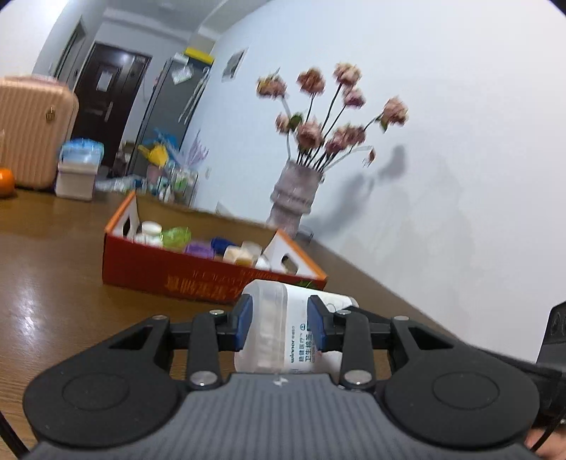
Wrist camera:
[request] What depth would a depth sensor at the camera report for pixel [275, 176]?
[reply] 1305 mm.
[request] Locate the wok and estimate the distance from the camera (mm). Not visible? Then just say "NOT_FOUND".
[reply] NOT_FOUND
